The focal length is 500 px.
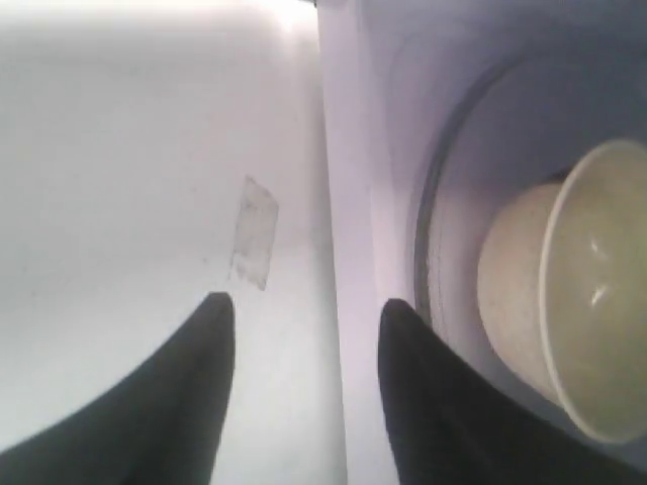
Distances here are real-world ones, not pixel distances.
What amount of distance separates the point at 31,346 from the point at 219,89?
12.9 centimetres

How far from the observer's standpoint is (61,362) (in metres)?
0.179

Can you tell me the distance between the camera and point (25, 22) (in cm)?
19.0

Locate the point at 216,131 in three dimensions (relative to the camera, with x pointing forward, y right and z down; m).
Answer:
(0.225, -0.047, -0.040)

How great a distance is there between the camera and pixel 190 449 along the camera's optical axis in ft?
0.254

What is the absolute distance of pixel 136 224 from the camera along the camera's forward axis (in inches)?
7.89

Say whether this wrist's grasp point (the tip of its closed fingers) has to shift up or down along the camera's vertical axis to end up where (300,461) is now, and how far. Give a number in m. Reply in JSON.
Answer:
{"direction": "down", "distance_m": 0.075}

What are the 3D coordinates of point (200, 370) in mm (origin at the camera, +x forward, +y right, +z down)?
(89, -22, 27)

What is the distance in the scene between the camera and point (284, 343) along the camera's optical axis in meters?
0.227

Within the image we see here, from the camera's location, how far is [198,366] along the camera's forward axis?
0.090 m

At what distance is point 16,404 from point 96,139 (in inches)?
3.90

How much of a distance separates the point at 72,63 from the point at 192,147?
0.180 feet

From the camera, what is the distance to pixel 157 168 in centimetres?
20.8

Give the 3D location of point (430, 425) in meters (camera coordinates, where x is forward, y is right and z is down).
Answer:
(0.091, 0.020, 0.037)

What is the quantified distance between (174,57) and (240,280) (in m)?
0.102

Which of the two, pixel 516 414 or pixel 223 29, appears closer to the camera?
pixel 516 414

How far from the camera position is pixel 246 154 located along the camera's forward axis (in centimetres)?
23.1

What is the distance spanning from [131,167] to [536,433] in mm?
177

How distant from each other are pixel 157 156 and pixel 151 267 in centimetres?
4.6

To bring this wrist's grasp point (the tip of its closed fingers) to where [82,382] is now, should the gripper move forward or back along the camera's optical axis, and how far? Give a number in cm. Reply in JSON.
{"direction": "forward", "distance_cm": 6.2}

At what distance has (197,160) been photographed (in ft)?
0.714

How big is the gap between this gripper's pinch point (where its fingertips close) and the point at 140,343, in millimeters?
103

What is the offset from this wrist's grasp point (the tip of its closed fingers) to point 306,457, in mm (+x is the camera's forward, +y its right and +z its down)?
(105, -6, 74)

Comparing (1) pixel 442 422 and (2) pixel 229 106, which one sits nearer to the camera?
(1) pixel 442 422
